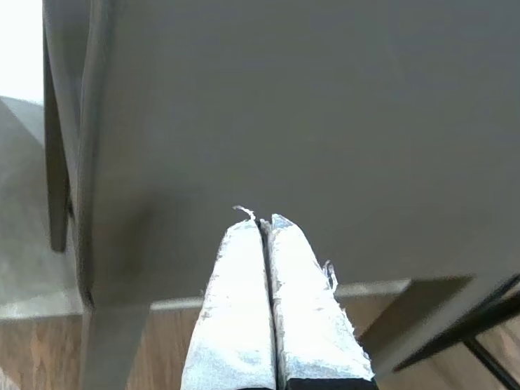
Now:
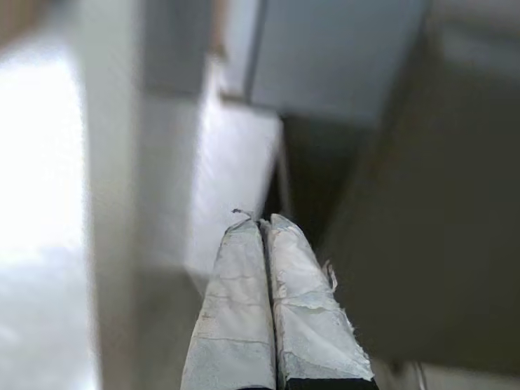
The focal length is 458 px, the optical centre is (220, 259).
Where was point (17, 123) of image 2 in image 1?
out of view
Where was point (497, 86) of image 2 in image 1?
out of view
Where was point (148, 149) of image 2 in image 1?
out of view
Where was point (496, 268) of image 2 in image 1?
out of view
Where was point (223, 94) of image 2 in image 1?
out of view
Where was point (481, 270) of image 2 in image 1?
out of view
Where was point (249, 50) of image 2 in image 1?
out of view
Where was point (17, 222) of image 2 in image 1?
out of view
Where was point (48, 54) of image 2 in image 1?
out of view
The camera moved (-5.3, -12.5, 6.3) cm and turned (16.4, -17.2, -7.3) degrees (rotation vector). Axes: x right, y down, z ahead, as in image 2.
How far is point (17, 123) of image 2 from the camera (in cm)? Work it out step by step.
Same point in image 1: out of view, so can't triangulate
Depth ~ 169.6 cm
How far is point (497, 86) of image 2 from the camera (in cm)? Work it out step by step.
Same point in image 1: out of view, so can't triangulate
Depth ~ 24.2 cm
